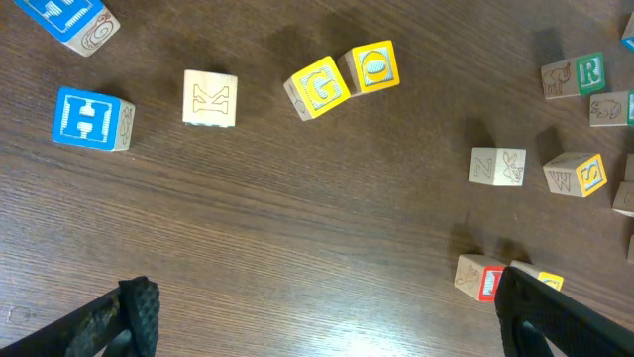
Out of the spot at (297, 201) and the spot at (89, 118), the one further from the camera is the spot at (297, 201).
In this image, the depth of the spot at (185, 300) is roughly 22.9cm.
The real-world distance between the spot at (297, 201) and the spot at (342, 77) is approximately 9.7cm.
